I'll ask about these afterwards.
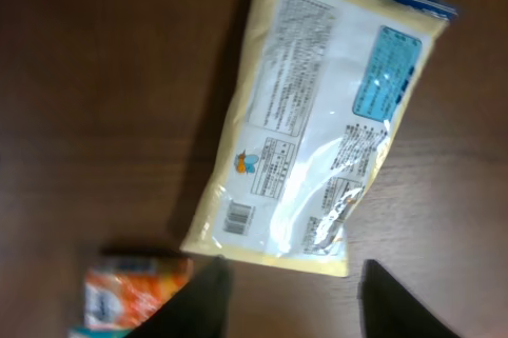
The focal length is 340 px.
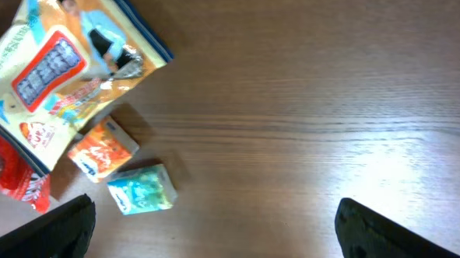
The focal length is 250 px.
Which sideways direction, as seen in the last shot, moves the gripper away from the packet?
right
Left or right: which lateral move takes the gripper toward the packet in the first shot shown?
right
